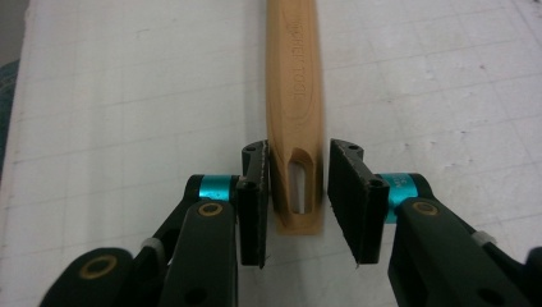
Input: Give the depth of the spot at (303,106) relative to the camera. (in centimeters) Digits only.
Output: 9.4
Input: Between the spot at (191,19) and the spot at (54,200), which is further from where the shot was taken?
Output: spot at (191,19)
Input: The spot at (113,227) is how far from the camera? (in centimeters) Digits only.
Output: 10.7
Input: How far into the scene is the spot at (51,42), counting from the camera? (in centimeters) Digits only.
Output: 13.8
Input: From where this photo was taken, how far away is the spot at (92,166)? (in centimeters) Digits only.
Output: 11.5
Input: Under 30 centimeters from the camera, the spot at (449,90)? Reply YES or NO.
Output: YES.
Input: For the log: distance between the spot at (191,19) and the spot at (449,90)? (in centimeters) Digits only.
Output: 12.7
